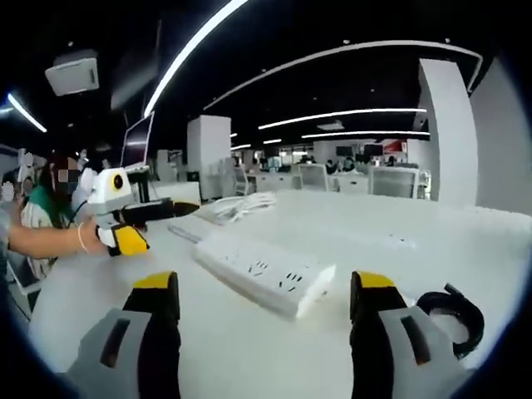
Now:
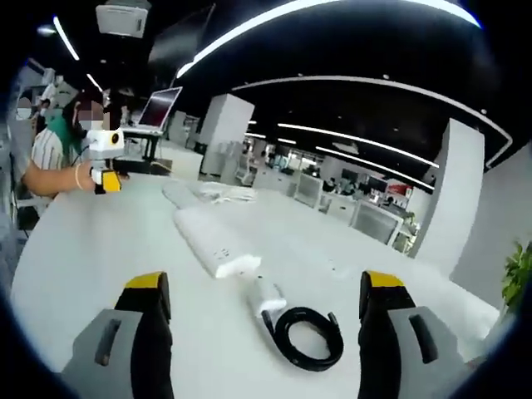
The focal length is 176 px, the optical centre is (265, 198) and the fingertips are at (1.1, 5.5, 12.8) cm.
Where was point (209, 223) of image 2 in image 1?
[241, 246]
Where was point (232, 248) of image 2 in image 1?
[299, 265]
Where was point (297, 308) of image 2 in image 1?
[425, 296]
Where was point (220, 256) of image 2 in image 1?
[291, 285]
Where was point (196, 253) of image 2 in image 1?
[251, 293]
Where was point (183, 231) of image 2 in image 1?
[216, 269]
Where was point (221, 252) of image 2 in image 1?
[288, 279]
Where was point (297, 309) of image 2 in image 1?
[425, 296]
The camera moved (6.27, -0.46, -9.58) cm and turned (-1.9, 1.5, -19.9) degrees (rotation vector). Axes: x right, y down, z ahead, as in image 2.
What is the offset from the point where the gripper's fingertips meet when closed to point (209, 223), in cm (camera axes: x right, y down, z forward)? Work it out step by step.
Match in image 1: (241, 246)
Lens distortion: too large to triangulate
Depth by eye ≈ 35.7 cm
Right of the camera ≈ -12.0 cm
Down from the camera ≈ 5.2 cm
Offset = (right, down, depth) - fingertips = (-12.0, 5.2, 35.7) - (1.1, 5.5, 12.8) = (-13.1, -0.3, 22.9) cm
Would the fingertips close on that exact spot? no
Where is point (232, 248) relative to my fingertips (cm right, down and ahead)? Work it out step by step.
Match in image 1: (299, 265)
Lens distortion: small
Corrected for the turn = (299, 265) rotated by (1.9, -1.5, 19.9) degrees = (271, 265)
Parallax in x = 271 - 232 = 39 px
Pixels from centre = 271 - 265 = 6 px
Depth = (focal length × move right - pixels from centre × move ahead) / parallax = (176 × 6.27 - 6 × (-9.58)) / 39 = (1103.52 - (-57.48)) / 39 = 1161 / 39 = 29.8 cm
Right of the camera ≈ -5.8 cm
Down from the camera ≈ 8.7 cm
Offset = (right, down, depth) - fingertips = (-5.8, 8.7, 29.8) - (1.1, 5.5, 12.8) = (-6.9, 3.2, 17.0) cm
Would the fingertips close on that exact spot? no
